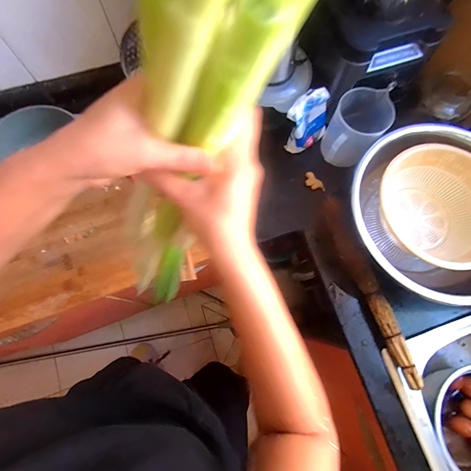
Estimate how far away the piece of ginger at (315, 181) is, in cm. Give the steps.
Endpoints: (305, 173), (324, 191)
True size ≈ 6.1 cm
Size in pixels = √((324 − 305)² + (191 − 173)²) = 26 px
Focal length ≈ 290 px
Distance = focal length × true size ÷ size in pixels = 290 × 6.1 ÷ 26 = 68.0 cm
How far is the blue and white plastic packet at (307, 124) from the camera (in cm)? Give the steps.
Endpoints: (310, 89), (302, 152)
True size ≈ 14.0 cm
Size in pixels = √((310 − 302)² + (152 − 89)²) = 64 px
Distance = focal length × true size ÷ size in pixels = 290 × 14.0 ÷ 64 = 63.4 cm
